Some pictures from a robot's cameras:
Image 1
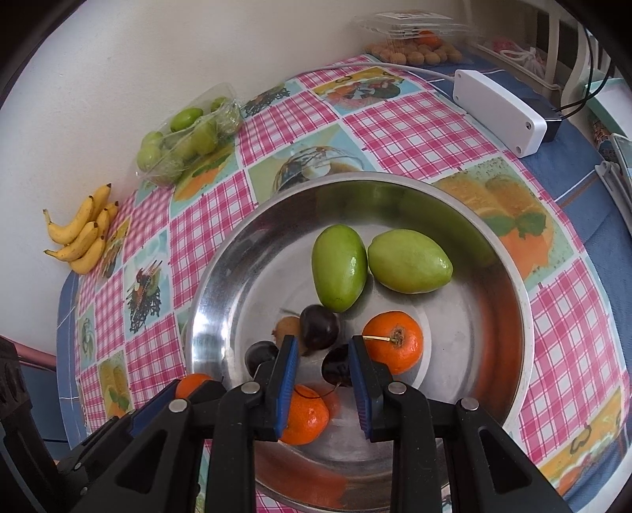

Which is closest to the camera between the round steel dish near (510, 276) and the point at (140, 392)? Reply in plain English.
Of the round steel dish near (510, 276) and the point at (140, 392), the lower depth value goes to the round steel dish near (510, 276).
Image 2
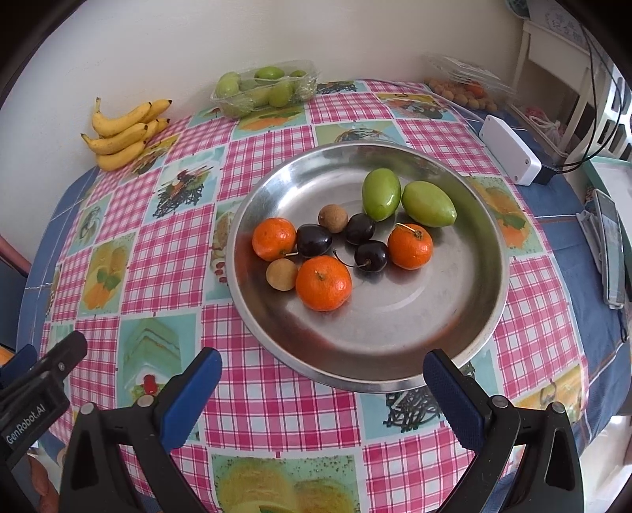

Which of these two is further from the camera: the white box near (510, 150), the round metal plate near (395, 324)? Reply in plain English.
For the white box near (510, 150) versus the round metal plate near (395, 324), the deeper object is the white box.
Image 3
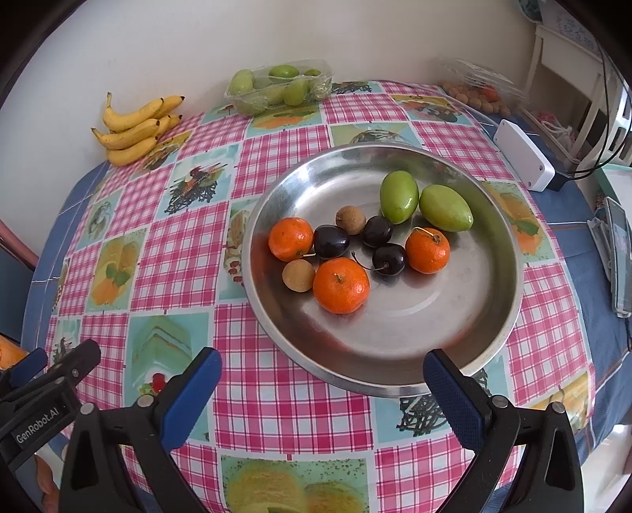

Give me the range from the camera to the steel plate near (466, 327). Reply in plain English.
In camera coordinates, the steel plate near (466, 327) has a depth of 16.6 centimeters.
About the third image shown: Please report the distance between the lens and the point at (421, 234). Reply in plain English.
In camera coordinates, the point at (421, 234) has a depth of 17.2 centimeters.
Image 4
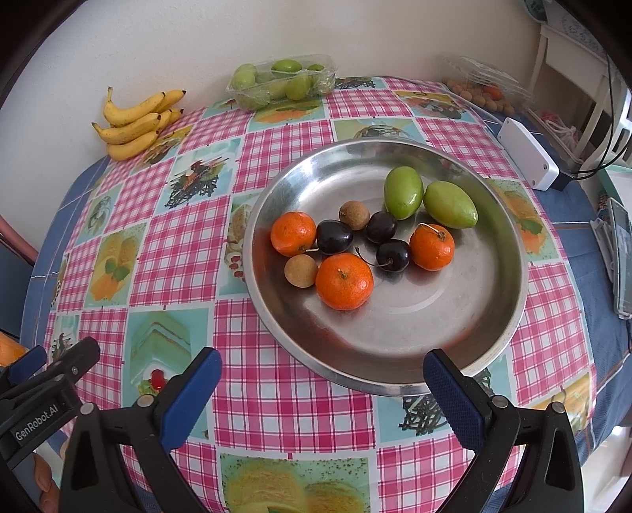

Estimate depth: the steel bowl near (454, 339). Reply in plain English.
From the viewpoint of this photo, the steel bowl near (454, 339) is 16.2 centimeters away.
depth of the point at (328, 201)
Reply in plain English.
The camera is separated from the point at (328, 201) by 22.7 centimeters.
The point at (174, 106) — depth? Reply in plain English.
The range from the camera to the point at (174, 106) is 36.7 centimeters.
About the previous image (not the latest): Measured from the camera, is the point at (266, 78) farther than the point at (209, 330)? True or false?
True
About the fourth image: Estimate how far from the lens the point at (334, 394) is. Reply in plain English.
From the lens, the point at (334, 394) is about 15.9 centimeters away.
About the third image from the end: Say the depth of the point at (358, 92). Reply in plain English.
The distance from the camera to the point at (358, 92) is 35.1 centimeters.
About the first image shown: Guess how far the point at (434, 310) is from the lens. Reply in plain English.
The camera's distance to the point at (434, 310) comes out to 14.9 centimeters.
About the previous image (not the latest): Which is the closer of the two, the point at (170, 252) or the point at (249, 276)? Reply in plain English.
From the camera's viewpoint, the closer of the point at (170, 252) and the point at (249, 276) is the point at (249, 276).
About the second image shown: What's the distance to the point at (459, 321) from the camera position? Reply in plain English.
The point at (459, 321) has a depth from the camera of 16.9 centimeters.
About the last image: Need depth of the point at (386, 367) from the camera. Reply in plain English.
The distance between the lens and the point at (386, 367) is 15.2 centimeters.
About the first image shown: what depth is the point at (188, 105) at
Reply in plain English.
Looking through the camera, the point at (188, 105) is about 29.3 centimeters away.
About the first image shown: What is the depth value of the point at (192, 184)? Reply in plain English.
The point at (192, 184) is at a depth of 27.8 centimeters.
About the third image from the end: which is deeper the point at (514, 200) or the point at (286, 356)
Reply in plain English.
Of the point at (514, 200) and the point at (286, 356), the more remote from the camera is the point at (514, 200).
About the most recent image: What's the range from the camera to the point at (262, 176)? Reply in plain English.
The picture puts the point at (262, 176) at a depth of 25.7 centimeters.
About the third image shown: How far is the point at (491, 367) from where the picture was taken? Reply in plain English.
The point at (491, 367) sits 15.1 centimeters from the camera.
